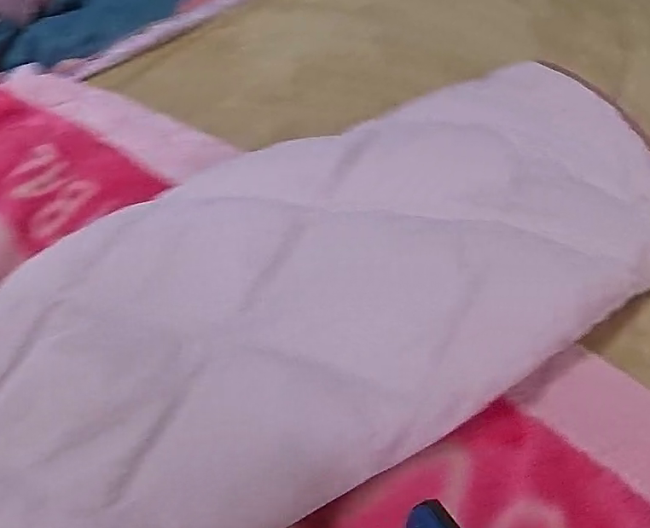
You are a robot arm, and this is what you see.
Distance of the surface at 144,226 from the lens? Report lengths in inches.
The surface at 144,226 is at a depth of 8.4 in.
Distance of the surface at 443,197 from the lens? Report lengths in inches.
The surface at 443,197 is at a depth of 7.9 in.
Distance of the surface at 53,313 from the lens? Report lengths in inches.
The surface at 53,313 is at a depth of 7.3 in.
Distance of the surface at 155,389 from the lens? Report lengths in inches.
The surface at 155,389 is at a depth of 6.0 in.
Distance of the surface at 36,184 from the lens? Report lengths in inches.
The surface at 36,184 is at a depth of 12.3 in.
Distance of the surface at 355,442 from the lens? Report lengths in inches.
The surface at 355,442 is at a depth of 5.5 in.
